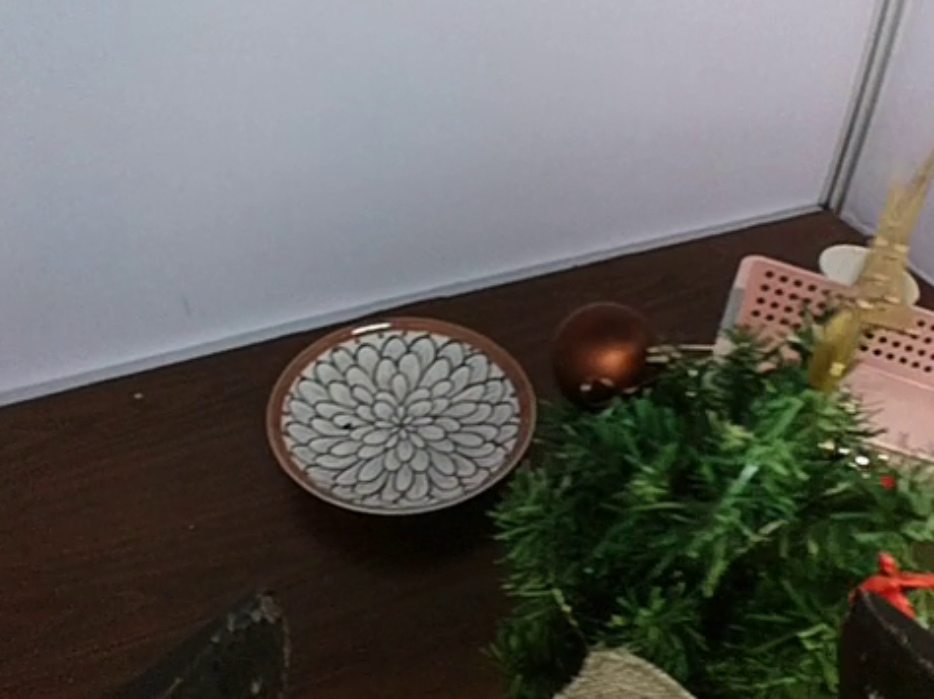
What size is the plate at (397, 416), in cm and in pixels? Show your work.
True size ~ 20.5 cm
Opposite edges: (268, 416), (533, 416)
Size in the image = 533 - 268 = 265 px
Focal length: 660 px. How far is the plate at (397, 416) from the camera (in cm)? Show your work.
Distance = focal length * true size / size in the image = 660 * 20.5 / 265 = 51.1 cm
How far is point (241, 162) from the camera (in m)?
0.518
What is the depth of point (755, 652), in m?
0.181
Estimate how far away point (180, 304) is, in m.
0.556
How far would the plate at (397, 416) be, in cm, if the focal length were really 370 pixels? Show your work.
Distance = focal length * true size / size in the image = 370 * 20.5 / 265 = 28.6 cm
